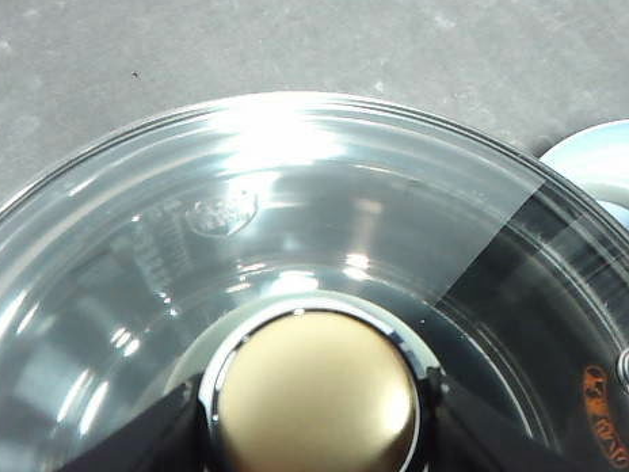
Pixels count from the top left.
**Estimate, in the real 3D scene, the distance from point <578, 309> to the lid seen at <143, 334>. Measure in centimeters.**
15.3

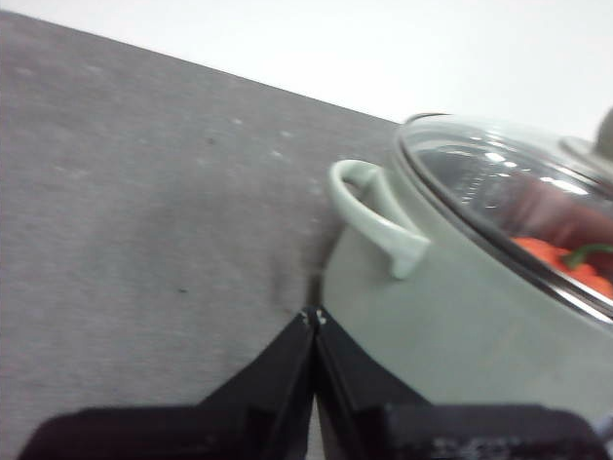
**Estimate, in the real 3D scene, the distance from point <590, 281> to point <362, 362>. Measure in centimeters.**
23.3

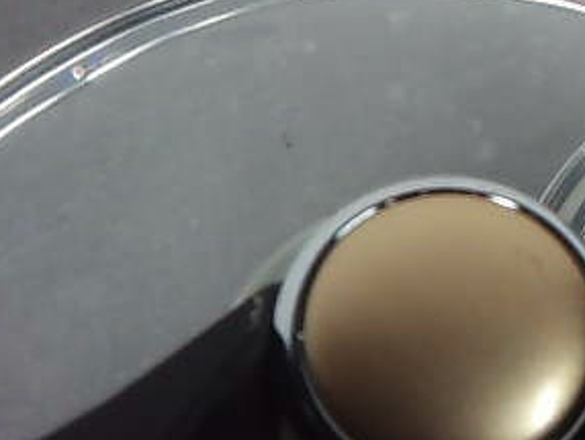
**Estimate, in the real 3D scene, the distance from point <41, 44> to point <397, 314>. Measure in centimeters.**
68.4

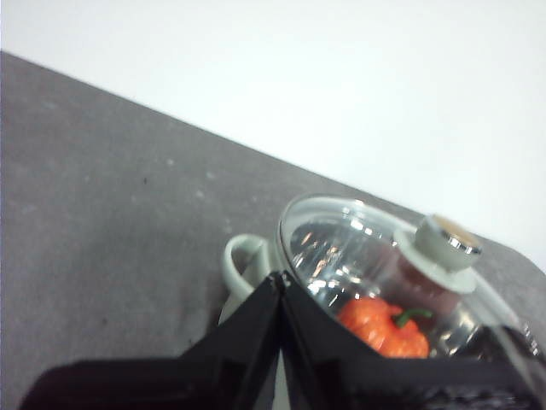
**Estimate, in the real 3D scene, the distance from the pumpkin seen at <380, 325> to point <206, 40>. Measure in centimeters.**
60.7

